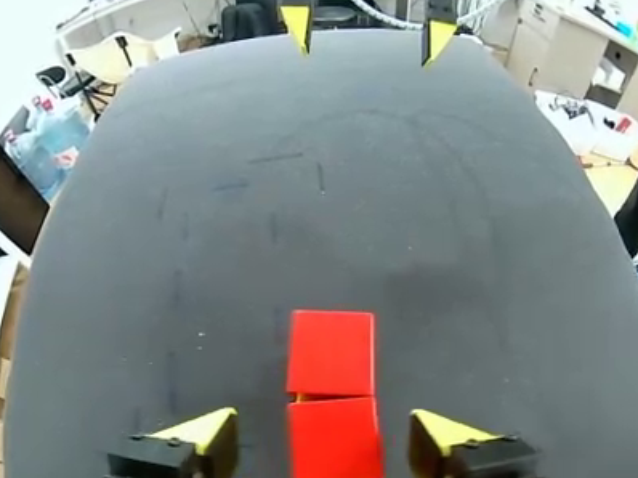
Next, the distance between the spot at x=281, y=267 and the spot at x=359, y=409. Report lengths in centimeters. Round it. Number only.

18

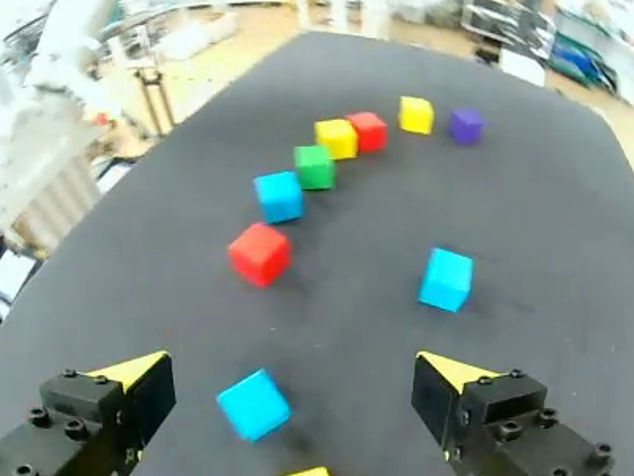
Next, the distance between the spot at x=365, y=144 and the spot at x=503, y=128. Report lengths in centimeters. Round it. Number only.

21

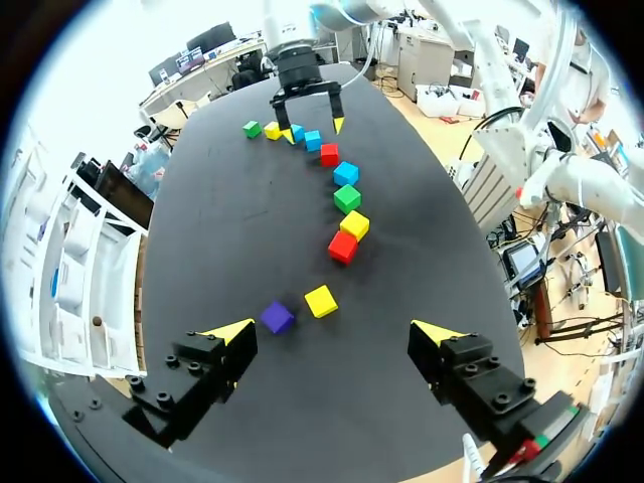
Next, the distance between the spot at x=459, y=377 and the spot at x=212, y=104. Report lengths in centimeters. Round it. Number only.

98

